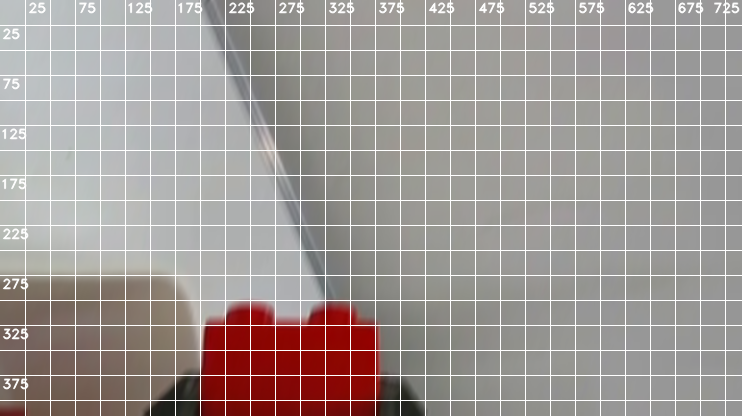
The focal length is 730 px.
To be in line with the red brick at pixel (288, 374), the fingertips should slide 0.003m right.
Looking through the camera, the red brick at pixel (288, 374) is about 0.131m away.
